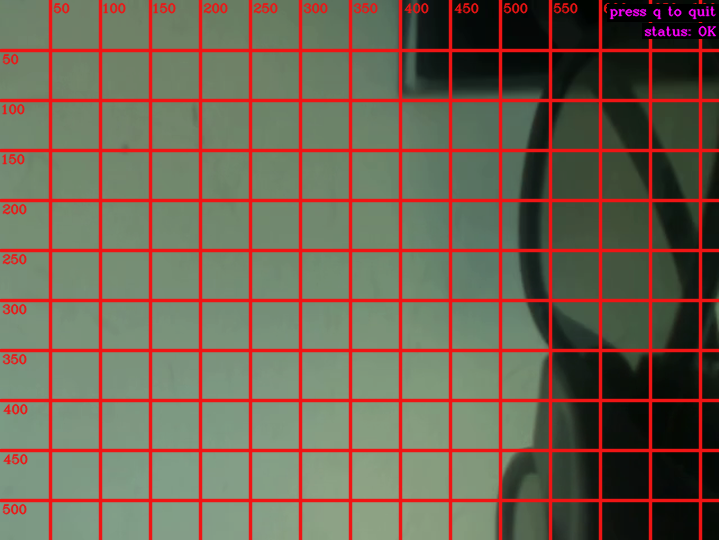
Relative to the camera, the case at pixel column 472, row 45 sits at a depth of 21.0 centimeters.
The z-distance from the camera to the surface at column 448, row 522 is 25.5 centimeters.
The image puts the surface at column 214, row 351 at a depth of 23.8 centimeters.
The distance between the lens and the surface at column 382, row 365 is 24.1 centimeters.
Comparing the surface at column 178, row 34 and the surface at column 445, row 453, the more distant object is the surface at column 445, row 453.
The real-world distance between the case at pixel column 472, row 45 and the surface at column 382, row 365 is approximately 11.0 centimeters.
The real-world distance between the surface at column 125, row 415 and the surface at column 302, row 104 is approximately 12.5 centimeters.
